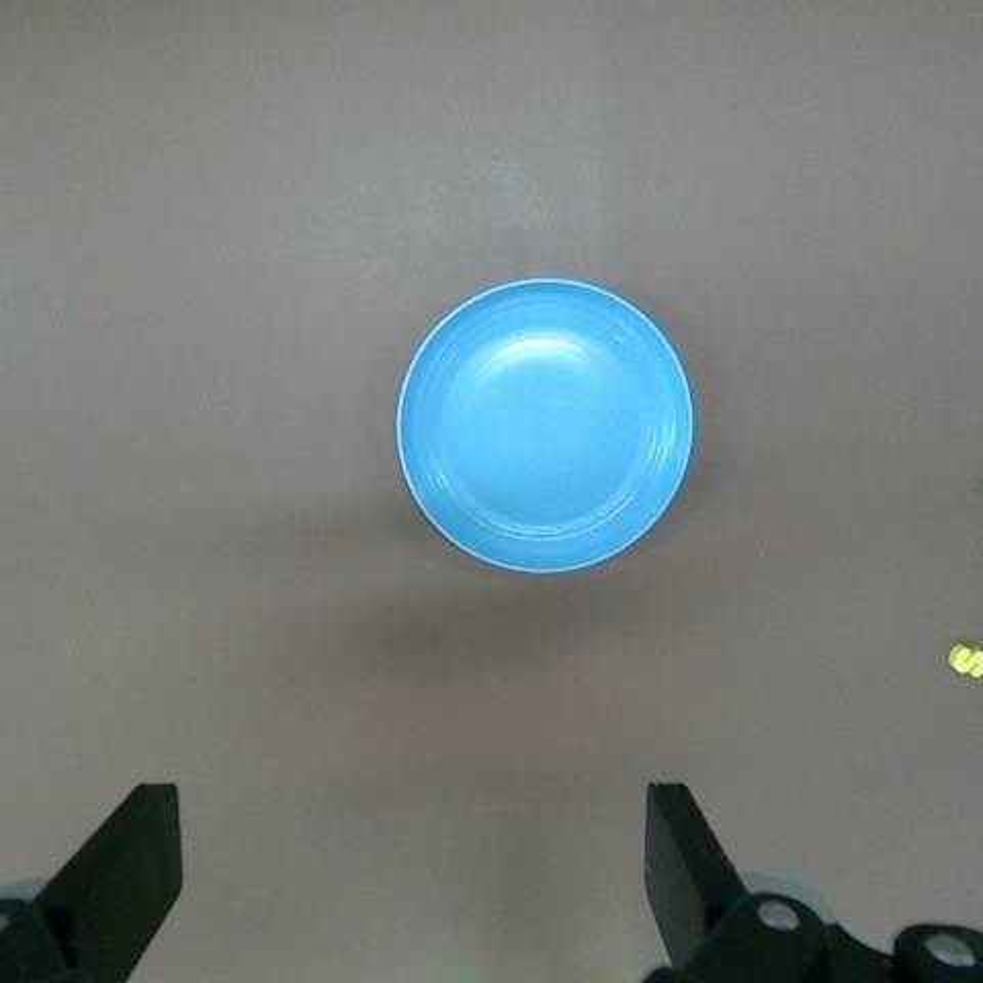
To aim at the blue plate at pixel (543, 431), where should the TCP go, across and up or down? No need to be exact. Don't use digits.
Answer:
Right: three inches, up: three inches.
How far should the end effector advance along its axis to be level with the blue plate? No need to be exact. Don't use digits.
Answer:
Fifteen inches.
